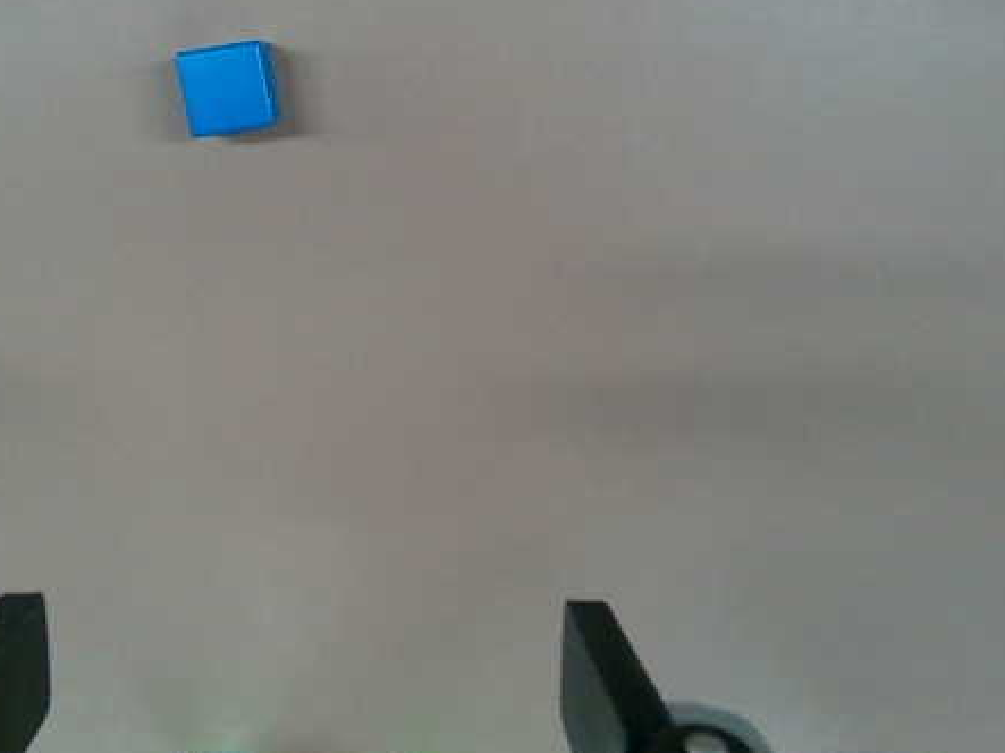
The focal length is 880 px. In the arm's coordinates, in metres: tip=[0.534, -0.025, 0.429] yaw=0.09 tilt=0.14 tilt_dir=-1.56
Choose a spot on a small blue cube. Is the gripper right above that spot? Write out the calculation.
Small blue cube: pixel (232, 91)
Spot straight below the gripper: (356, 227)
Gap right in the image ≈ -0.070 m
Gap up in the image ≈ 0.090 m
Image right, in the arm's axes = (cos(yaw), sin(yaw)) = (cos(0.09), sin(0.09)) = (0.996, 0.090)
Image up, in the arm's axes = (-sin(yaw), cos(yaw)) = (-0.090, 0.996)
Move = gap right · image right + gap up · image up = -0.070 · (0.996, 0.090) + 0.090 · (-0.090, 0.996) = (-0.078, 0.083) m
New position = tip + move = (0.534, -0.025) + (-0.078, 0.083) = (0.456, 0.058) m
Distance to move = √((-0.078)² + 0.083²) = 0.114 m
Lined up (within 0.02 m)? 0.114 ≥ 0.02, so no
